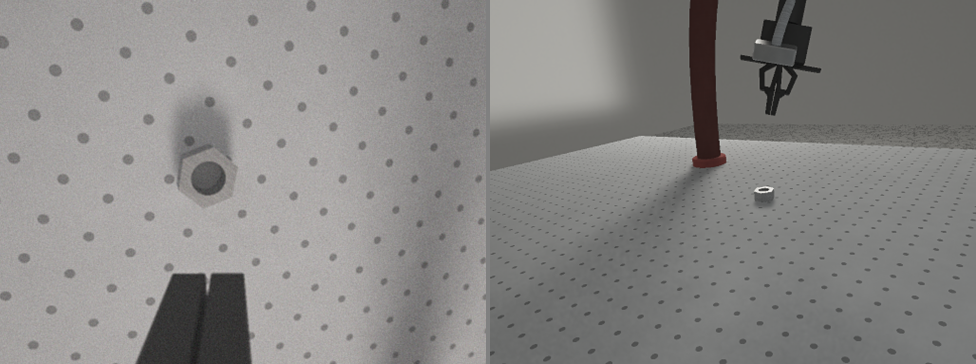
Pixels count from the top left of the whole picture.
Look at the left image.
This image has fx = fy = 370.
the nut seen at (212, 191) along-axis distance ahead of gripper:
0.134 m
